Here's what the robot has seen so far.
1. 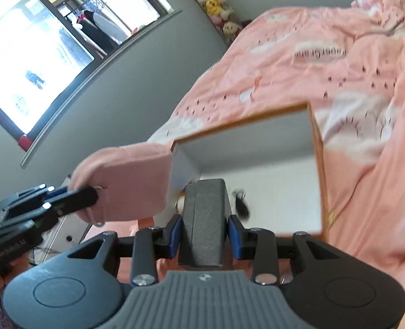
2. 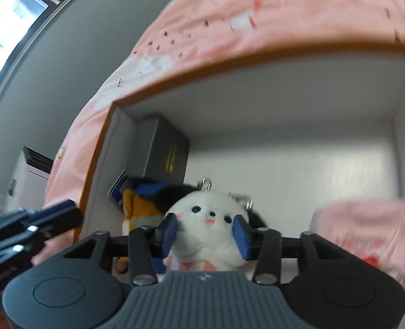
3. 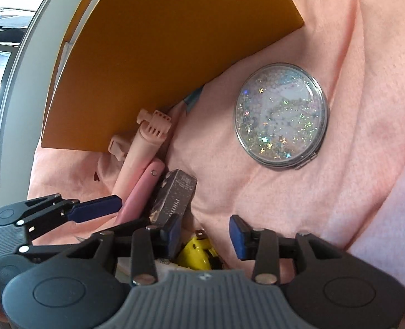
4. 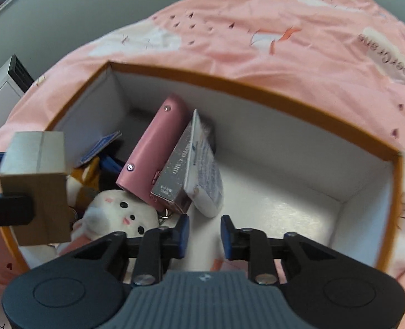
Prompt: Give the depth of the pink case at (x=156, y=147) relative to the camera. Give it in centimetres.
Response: 18.4

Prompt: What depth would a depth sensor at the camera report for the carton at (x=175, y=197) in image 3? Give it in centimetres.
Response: 17.6

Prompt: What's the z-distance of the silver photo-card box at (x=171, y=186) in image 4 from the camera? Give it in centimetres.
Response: 17.6

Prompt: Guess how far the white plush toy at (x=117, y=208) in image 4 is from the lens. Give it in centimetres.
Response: 16.0

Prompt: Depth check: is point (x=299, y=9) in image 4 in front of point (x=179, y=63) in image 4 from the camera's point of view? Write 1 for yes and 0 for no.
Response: 0

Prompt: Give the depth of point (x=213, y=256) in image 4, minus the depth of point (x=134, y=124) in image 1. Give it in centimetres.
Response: -129.8

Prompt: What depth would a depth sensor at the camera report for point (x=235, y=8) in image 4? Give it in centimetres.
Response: 40.8

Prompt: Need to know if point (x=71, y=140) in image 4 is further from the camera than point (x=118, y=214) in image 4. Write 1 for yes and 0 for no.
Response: 1

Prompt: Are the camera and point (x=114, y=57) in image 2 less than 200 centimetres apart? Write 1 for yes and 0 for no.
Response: 1

